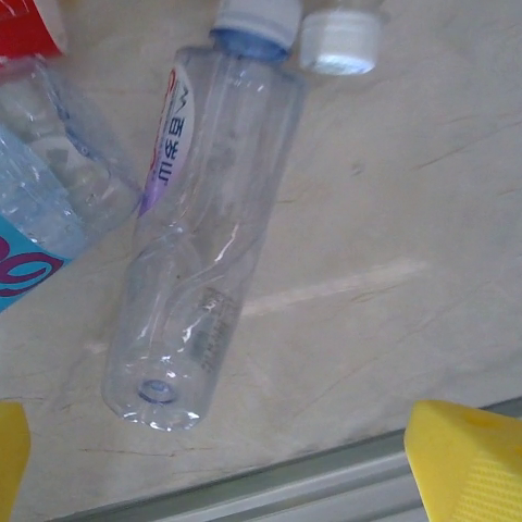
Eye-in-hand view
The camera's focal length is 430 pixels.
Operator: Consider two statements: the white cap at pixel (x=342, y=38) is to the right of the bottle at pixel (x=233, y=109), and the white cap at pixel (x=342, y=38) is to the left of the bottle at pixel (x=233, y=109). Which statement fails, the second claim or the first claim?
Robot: the second claim
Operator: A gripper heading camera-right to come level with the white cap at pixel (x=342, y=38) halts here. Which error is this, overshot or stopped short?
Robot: stopped short
